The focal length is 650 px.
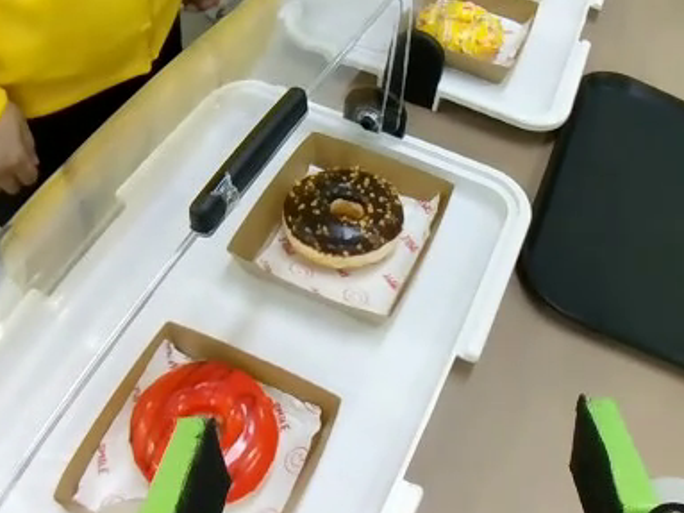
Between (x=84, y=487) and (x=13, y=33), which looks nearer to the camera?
(x=84, y=487)

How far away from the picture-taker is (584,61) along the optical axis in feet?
2.269

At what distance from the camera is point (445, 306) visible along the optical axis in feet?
1.589

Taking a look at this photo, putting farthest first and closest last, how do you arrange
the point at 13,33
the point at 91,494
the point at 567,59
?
1. the point at 567,59
2. the point at 13,33
3. the point at 91,494

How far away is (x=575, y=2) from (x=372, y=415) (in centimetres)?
60.9

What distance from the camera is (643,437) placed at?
0.432 meters

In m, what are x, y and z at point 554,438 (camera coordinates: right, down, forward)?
(0.149, 0.130, 0.429)

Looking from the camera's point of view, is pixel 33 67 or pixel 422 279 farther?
pixel 33 67

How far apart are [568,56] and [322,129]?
12.27 inches

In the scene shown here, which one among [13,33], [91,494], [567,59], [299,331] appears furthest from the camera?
[567,59]

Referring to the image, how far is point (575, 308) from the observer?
0.493m

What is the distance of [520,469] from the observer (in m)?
0.415

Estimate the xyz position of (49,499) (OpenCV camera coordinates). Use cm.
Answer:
(-18.7, 15.7, 36.5)

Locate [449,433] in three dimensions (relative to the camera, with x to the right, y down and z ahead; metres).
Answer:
(0.073, 0.121, 0.429)

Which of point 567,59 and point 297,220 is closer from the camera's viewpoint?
point 297,220

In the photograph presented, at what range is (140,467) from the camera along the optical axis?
1.200 ft

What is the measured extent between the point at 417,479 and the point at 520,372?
0.114 meters

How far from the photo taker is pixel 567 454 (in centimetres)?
42.2

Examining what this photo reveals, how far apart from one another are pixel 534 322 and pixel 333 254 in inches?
6.49

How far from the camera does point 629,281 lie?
1.681ft

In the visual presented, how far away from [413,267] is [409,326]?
50 mm

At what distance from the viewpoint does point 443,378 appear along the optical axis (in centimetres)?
43.6

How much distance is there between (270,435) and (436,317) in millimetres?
162
